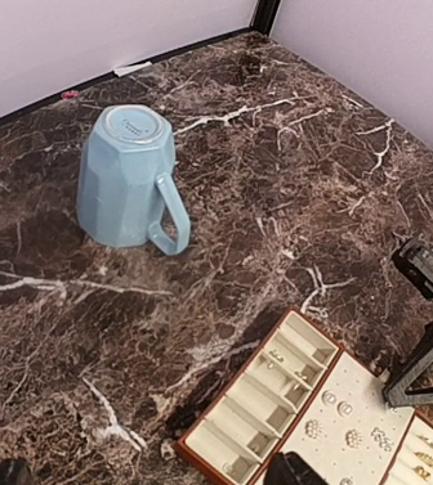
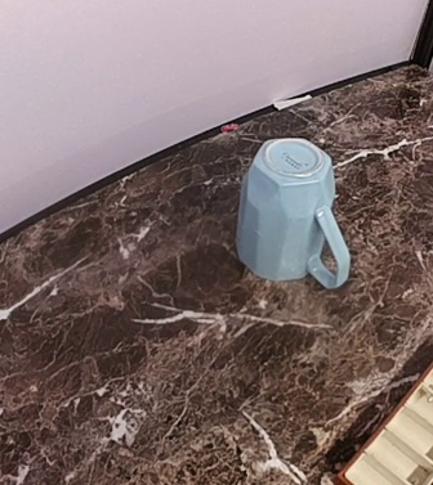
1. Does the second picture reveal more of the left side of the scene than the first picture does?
yes
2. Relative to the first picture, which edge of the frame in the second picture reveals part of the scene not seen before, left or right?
left
